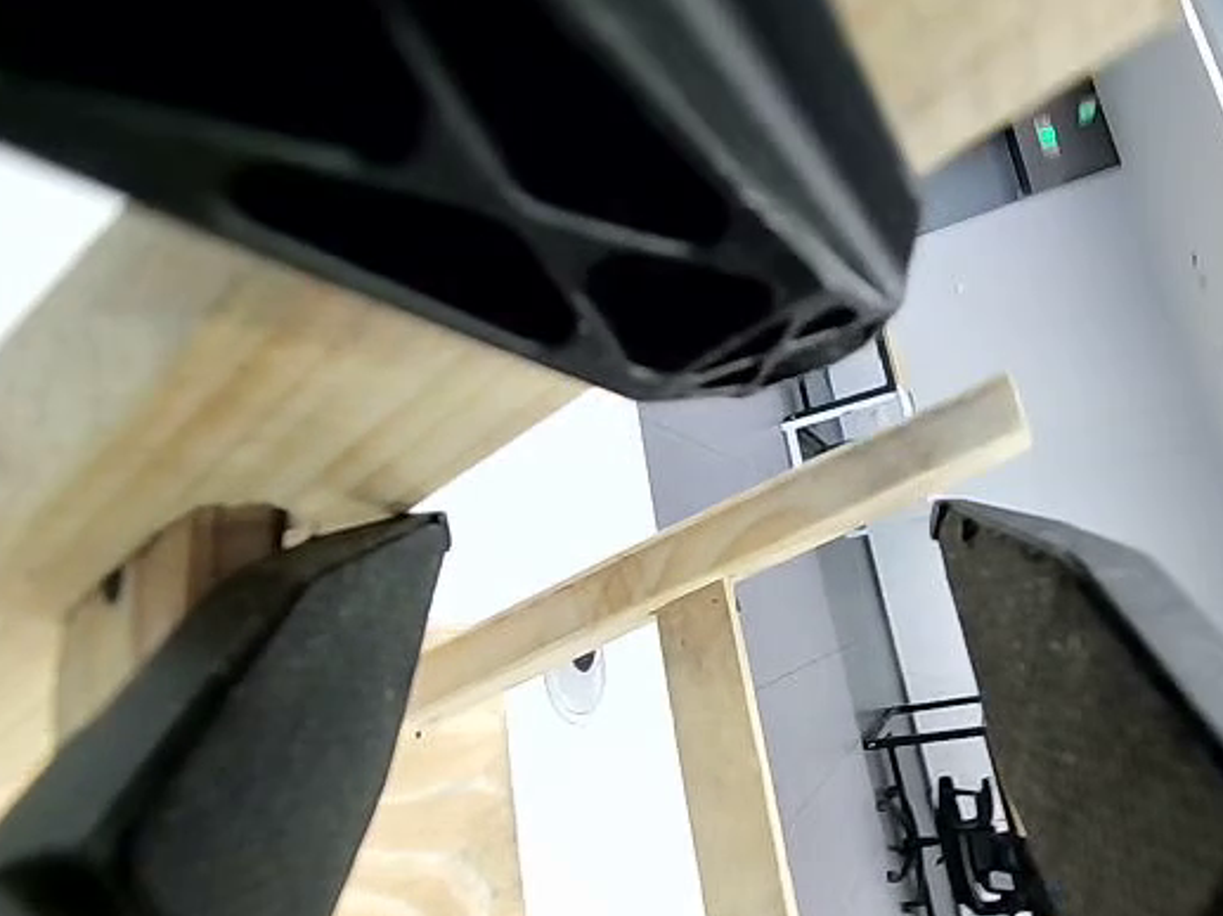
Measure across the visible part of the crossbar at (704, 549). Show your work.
Actual span: about 1.4 cm
Edge pixels: (690, 519), (719, 581)
Span in the image = sqrt((719 - 690)^2 + (581 - 519)^2) = 68 px
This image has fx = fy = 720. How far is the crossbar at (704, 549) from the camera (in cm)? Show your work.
Depth = focal length * actual span / span in the image = 720 * 1.4 / 68 = 14.8 cm
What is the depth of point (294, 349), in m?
0.067
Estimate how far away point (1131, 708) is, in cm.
6.1
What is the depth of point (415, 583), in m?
0.089
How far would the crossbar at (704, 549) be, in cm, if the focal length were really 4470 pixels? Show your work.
Depth = focal length * actual span / span in the image = 4470 * 1.4 / 68 = 92.0 cm
